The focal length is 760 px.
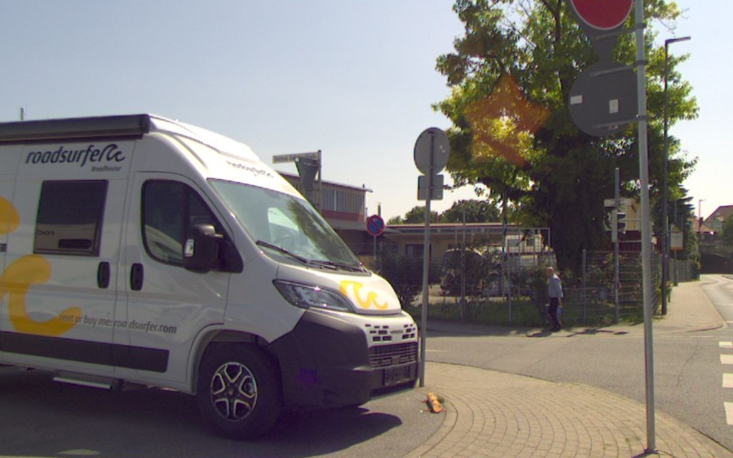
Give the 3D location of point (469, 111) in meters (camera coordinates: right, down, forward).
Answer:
(3.67, -4.02, 27.41)

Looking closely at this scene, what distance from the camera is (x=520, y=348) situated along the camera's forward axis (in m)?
15.1

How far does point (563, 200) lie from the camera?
27.7 m

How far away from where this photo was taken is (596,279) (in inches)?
877

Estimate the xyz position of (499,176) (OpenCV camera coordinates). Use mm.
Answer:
(5283, -1994, 30483)

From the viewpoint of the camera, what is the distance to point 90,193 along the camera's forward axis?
681cm

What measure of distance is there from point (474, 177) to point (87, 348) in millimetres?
27135

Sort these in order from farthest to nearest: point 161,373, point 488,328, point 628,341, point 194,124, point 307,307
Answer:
point 488,328, point 628,341, point 194,124, point 161,373, point 307,307

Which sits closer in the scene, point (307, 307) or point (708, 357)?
point (307, 307)

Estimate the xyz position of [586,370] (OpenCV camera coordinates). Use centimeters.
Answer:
(341, 212, 1178)

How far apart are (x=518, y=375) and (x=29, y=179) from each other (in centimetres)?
723

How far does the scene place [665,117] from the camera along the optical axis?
26723mm

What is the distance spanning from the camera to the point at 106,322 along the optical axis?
254 inches

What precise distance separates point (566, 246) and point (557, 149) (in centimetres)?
364

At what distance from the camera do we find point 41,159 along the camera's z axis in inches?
278

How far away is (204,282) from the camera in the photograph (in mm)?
6069

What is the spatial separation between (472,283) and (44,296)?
16.4m

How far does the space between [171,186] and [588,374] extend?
24.1 ft

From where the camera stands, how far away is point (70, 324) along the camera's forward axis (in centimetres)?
663

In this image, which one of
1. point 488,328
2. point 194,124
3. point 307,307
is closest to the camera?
point 307,307

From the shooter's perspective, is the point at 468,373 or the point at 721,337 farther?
the point at 721,337

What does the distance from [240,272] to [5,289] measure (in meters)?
2.62

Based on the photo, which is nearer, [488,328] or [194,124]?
[194,124]
